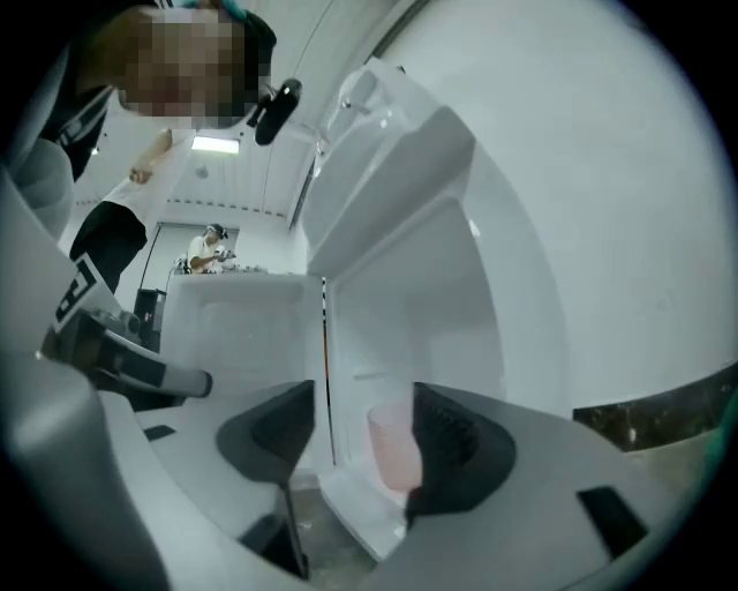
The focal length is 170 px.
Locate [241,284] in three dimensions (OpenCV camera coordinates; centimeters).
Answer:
(-21.1, -1.7, 25.3)

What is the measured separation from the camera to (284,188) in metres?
2.665

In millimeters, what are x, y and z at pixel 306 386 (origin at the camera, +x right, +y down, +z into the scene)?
(-33, 48, 82)

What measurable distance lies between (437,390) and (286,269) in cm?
336.7

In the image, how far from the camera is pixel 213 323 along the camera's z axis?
0.251 m

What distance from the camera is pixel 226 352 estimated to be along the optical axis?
25.0cm

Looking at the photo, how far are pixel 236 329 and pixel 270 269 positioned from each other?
3088 mm

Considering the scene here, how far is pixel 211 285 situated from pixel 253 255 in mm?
3227

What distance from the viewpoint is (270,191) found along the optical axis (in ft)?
8.693

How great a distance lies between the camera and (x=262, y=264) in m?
2.842

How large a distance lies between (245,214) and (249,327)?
381.9 cm

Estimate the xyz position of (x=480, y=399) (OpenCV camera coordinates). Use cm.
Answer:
(4.8, 4.5, 6.0)

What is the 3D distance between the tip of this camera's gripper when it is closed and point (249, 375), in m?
0.264

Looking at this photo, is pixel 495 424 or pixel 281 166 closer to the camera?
pixel 495 424

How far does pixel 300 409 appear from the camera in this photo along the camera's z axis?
74 millimetres

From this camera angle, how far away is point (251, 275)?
260mm

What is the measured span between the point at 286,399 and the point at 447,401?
0.070 meters

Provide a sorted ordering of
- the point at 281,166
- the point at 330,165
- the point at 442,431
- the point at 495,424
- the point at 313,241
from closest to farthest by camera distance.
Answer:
the point at 495,424 < the point at 442,431 < the point at 330,165 < the point at 313,241 < the point at 281,166

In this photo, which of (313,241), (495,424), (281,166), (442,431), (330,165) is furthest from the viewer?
(281,166)

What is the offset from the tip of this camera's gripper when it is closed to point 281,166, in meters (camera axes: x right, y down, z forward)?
(-1.370, -2.088, 2.134)

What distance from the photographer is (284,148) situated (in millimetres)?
1952

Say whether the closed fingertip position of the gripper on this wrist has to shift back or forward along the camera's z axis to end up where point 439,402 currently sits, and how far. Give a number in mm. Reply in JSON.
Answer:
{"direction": "back", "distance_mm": 40}

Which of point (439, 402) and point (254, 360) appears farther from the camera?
point (254, 360)

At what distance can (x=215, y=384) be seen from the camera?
0.755 feet

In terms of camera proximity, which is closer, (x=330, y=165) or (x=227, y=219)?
(x=330, y=165)

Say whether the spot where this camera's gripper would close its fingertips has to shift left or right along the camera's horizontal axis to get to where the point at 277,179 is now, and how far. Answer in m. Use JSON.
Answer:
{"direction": "left", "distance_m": 1.544}
